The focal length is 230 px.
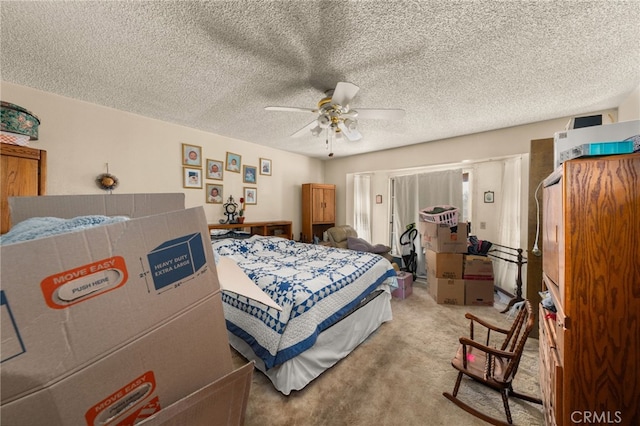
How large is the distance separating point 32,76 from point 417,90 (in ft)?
11.3

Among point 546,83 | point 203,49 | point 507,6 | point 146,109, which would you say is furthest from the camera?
point 146,109

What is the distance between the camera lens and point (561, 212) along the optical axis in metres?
1.07

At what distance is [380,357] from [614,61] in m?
3.06

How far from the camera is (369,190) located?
4.97 m

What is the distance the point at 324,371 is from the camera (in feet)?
6.33

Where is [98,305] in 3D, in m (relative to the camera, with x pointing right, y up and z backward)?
(-0.41, -0.17, -0.43)

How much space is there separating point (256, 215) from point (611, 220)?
4.07m

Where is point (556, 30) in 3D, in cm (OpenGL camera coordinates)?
(153, 118, -150)

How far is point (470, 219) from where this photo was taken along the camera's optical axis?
12.8 ft

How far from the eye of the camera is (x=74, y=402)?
39cm

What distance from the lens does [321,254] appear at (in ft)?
10.00

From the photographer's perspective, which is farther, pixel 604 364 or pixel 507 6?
pixel 507 6

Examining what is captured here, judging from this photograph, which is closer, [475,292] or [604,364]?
[604,364]

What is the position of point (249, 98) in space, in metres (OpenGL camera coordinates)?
(-0.73, 1.19, -2.42)

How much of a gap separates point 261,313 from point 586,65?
3.26 meters

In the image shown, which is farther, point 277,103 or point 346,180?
point 346,180

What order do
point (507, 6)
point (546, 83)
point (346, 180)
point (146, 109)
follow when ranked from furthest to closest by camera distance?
point (346, 180), point (146, 109), point (546, 83), point (507, 6)

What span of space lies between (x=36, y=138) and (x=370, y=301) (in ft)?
11.5

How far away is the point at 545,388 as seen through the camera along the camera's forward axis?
55.3 inches

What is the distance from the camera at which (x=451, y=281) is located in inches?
127

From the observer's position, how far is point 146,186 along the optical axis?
9.83 feet

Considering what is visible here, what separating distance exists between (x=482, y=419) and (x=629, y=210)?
1450 millimetres
